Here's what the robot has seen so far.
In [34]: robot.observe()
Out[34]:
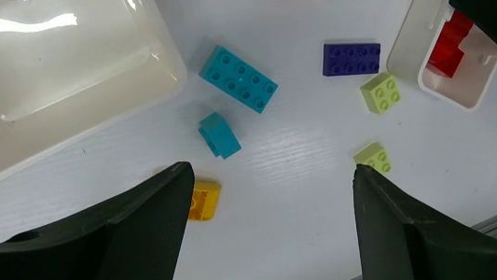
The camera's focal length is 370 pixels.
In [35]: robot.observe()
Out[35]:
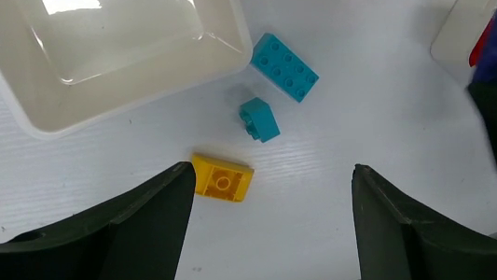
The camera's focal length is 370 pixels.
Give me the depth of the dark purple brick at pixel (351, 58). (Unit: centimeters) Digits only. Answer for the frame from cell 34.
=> 37.1
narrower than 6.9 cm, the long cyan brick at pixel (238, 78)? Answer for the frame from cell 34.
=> yes
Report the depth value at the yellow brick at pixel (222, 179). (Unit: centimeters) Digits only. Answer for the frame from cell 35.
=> 34.5
